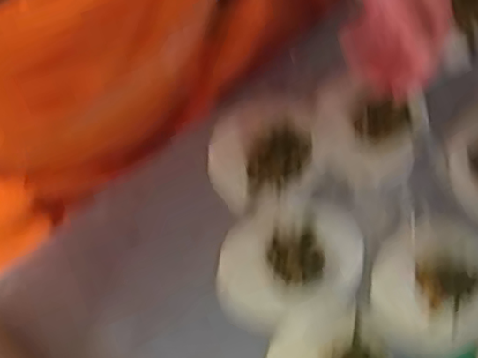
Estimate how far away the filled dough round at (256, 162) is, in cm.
44.7
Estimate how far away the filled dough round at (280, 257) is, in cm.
43.6
